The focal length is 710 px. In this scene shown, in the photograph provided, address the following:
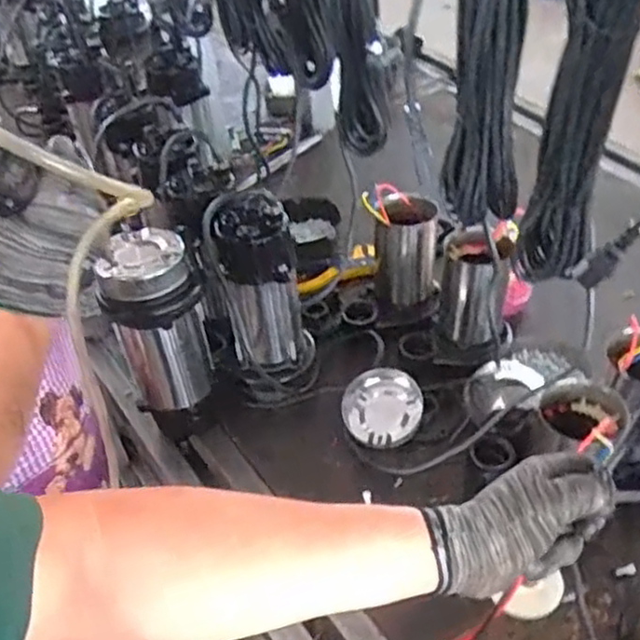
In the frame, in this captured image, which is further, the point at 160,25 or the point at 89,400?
the point at 160,25

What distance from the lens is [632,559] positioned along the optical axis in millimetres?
793

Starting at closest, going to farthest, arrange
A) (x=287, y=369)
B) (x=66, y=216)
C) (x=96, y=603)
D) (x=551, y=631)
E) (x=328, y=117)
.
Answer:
(x=96, y=603) < (x=66, y=216) < (x=551, y=631) < (x=287, y=369) < (x=328, y=117)

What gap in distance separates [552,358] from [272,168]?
2.360ft

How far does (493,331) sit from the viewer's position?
1.027 meters

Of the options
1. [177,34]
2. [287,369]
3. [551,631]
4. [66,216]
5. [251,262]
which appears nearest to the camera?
[66,216]

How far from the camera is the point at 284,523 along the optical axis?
453mm

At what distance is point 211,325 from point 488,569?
24.89 inches

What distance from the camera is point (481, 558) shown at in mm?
459

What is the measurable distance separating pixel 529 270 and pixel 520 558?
33.9cm

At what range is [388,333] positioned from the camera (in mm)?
1075

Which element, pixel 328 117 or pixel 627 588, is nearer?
pixel 627 588

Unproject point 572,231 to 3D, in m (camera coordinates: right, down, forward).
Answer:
(0.233, -0.078, 0.677)

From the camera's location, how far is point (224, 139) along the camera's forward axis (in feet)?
4.777

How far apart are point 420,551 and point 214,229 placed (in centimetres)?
53.5

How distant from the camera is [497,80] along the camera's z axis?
67.3 centimetres

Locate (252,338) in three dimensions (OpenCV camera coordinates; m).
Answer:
(-0.087, 0.028, 0.940)

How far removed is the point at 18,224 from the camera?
23.50 inches

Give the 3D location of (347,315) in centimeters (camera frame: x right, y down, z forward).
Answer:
(4.2, -0.2, 107.1)

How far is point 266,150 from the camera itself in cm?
147.8

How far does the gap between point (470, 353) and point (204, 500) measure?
613 millimetres

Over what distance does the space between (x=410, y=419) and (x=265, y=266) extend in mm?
275

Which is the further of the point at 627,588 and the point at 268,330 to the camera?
the point at 268,330
